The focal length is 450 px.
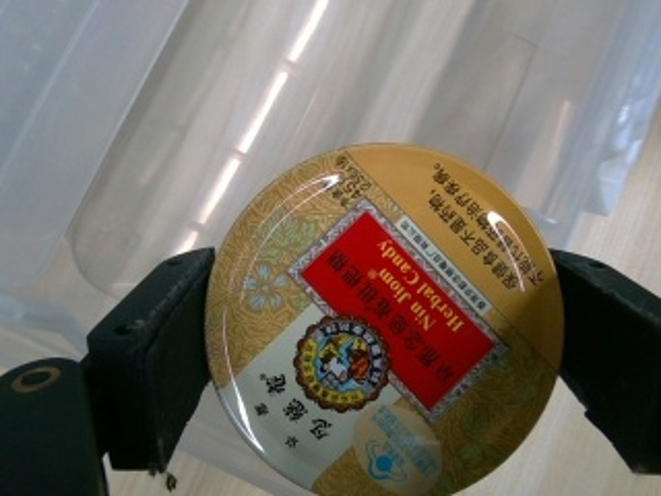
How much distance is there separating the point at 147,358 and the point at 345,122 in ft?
0.626

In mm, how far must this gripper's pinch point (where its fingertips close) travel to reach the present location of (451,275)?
33

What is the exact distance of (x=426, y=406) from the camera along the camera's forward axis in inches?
3.24

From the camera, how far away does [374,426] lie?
0.082 m

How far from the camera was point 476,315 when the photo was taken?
83 millimetres

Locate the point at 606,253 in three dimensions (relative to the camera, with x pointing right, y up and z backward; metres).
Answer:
(0.144, -0.003, -0.230)

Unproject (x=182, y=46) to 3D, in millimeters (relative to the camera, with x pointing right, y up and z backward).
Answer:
(-78, 107, -238)

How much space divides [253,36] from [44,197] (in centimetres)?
13.6

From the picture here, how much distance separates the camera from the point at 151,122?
0.234 metres

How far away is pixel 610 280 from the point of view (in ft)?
0.267

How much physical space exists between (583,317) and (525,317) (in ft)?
0.038

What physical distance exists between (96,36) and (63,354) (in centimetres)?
16.5

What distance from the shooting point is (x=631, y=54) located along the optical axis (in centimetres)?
14.3

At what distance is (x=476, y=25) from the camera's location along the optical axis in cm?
24.2

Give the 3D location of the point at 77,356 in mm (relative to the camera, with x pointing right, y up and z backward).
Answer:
(-124, -53, -221)

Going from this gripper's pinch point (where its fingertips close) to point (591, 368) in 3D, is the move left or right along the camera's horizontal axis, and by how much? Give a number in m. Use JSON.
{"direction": "right", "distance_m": 0.037}

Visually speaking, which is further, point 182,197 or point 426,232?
point 182,197

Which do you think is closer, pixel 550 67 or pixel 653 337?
pixel 653 337

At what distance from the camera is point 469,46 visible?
241 mm

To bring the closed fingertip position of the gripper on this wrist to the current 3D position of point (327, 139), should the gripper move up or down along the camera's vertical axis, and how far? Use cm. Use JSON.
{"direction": "up", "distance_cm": 6.4}

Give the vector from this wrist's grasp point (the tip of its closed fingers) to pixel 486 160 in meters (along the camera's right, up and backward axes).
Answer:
(0.071, 0.054, -0.121)

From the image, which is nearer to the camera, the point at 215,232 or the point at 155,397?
the point at 155,397

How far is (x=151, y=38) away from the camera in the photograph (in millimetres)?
238

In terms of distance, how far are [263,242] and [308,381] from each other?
0.027 metres

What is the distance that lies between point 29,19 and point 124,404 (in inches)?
10.14
